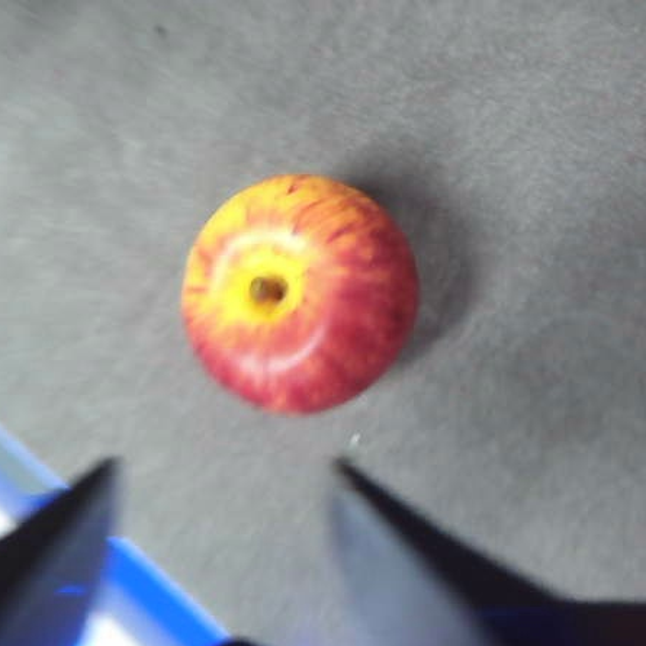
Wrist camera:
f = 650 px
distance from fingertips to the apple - 7 centimeters
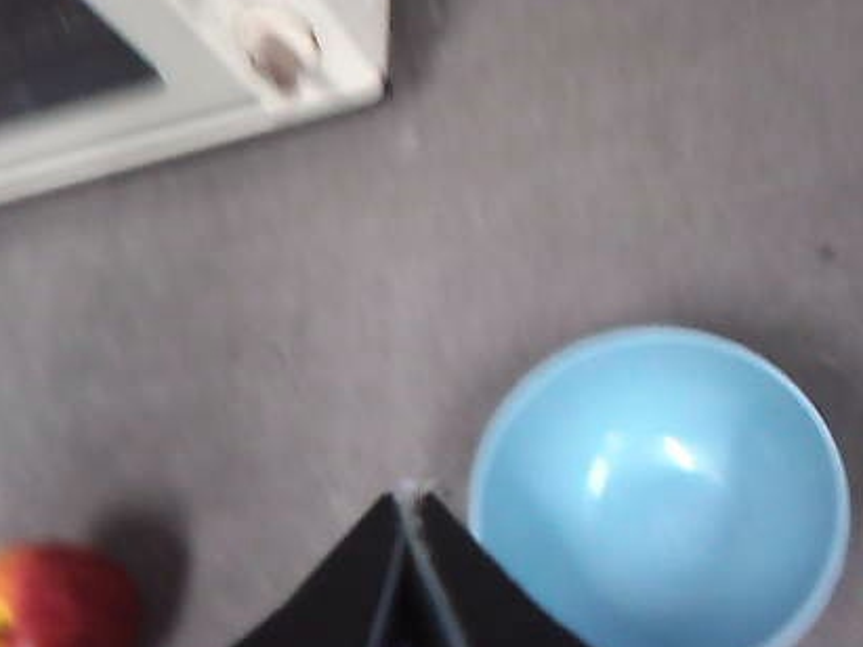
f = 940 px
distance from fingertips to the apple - 30 centimeters
